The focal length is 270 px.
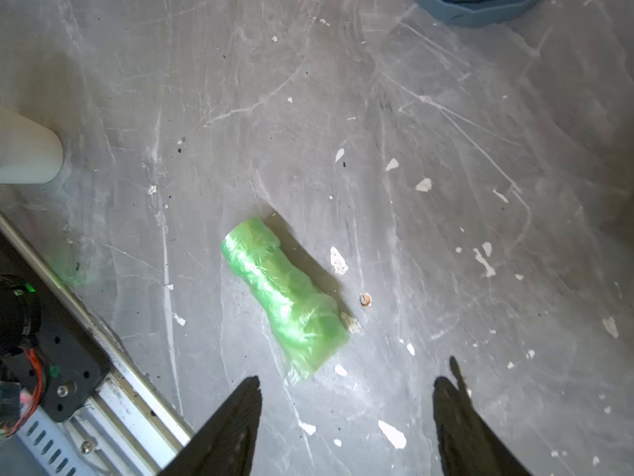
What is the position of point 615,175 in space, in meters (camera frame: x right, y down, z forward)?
(0.221, -0.043, 0.179)

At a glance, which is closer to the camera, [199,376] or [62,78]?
[199,376]

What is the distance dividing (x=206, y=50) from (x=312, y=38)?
9.6 centimetres

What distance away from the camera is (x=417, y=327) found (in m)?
0.209

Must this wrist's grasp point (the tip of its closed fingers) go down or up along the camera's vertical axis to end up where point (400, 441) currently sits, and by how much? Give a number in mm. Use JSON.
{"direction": "down", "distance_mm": 103}

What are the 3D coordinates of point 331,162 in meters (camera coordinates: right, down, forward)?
(0.013, -0.058, 0.223)

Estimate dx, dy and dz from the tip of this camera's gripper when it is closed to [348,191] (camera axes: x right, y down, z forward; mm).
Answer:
(18, -87, 126)

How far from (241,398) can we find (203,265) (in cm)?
17.9

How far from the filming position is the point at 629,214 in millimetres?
177

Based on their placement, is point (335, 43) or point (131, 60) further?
point (131, 60)

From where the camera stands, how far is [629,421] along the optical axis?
17.7 cm

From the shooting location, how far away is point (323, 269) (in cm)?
22.4

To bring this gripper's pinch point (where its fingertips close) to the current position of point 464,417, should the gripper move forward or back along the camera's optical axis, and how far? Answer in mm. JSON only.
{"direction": "back", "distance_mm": 25}

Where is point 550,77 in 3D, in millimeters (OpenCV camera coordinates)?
(177, -114, 188)

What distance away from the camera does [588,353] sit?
7.20 inches

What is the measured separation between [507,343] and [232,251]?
0.720 ft

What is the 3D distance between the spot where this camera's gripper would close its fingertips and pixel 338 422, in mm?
157

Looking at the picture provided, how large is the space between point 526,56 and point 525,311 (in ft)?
0.599

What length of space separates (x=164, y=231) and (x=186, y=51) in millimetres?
151

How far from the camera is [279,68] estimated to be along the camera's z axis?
232mm

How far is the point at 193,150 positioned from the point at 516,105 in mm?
269

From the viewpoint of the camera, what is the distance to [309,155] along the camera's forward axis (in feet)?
0.744

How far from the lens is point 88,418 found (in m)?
0.265

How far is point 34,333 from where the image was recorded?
0.861ft

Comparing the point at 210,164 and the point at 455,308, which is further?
the point at 210,164
